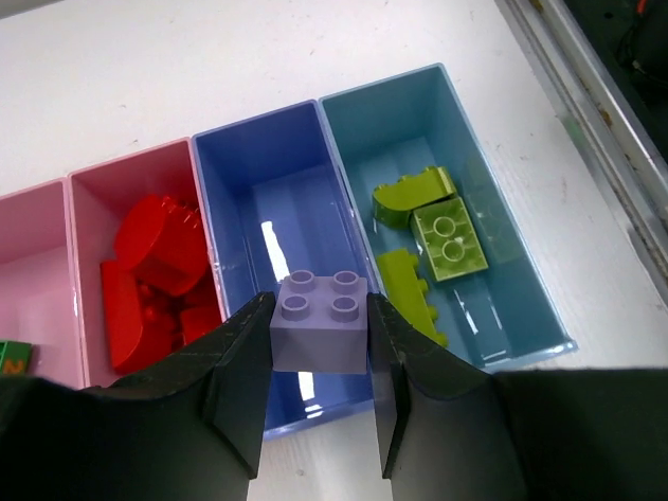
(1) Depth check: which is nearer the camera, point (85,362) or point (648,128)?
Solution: Point (85,362).
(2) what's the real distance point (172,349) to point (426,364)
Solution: Around 196 millimetres.
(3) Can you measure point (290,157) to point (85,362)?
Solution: Around 170 millimetres.
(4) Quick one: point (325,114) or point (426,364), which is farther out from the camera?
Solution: Point (325,114).
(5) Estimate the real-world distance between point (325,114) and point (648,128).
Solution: Around 216 millimetres.
